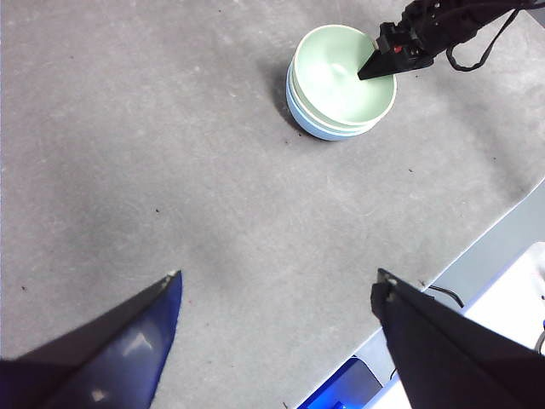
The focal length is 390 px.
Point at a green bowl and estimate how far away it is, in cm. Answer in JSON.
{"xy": [332, 53], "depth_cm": 53.2}
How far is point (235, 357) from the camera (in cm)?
39.8
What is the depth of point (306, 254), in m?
0.47
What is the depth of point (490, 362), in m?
0.07
